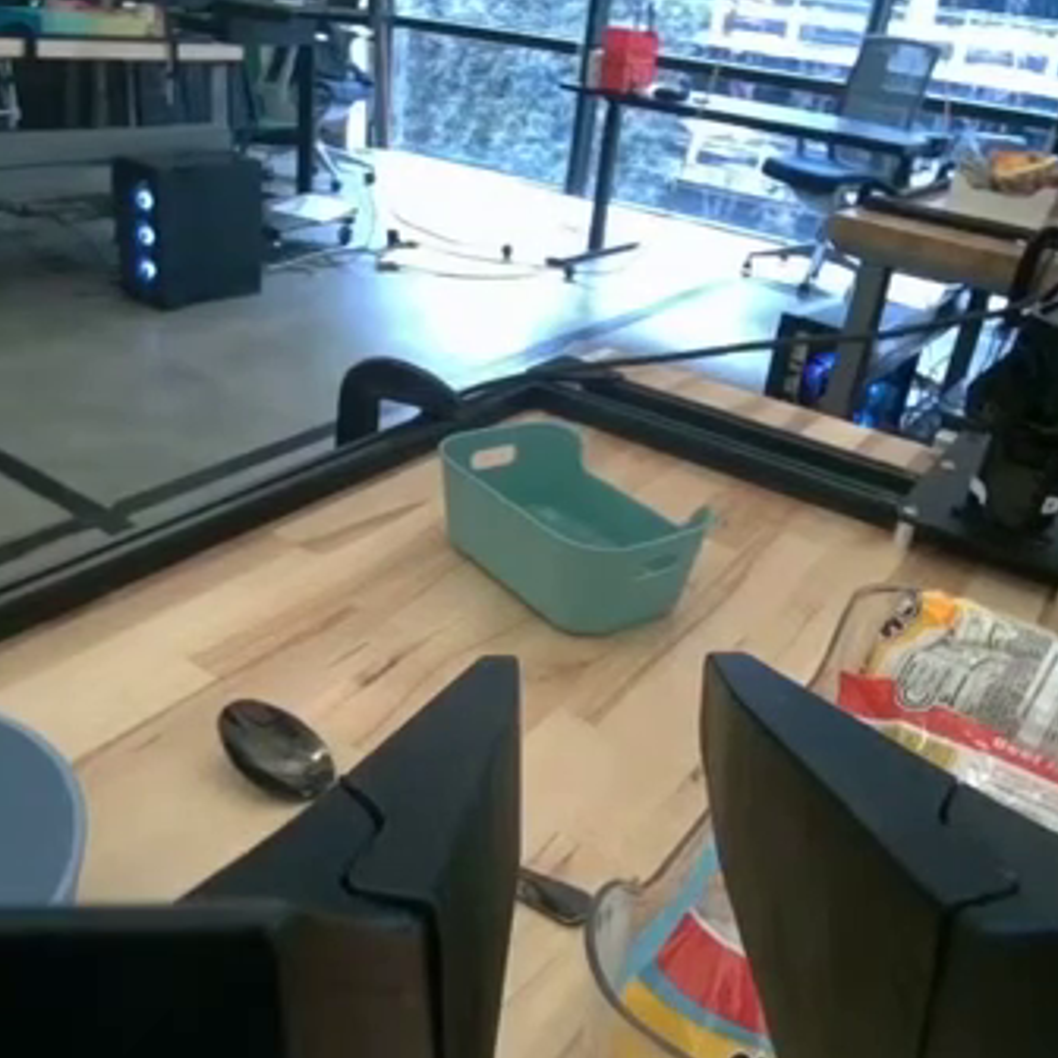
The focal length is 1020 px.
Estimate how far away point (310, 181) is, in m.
5.060
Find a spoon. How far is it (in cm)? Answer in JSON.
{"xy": [278, 750], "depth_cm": 41.2}
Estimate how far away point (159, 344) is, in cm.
338.1
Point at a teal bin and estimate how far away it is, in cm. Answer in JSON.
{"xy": [593, 558], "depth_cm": 51.0}
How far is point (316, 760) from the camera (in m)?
0.415
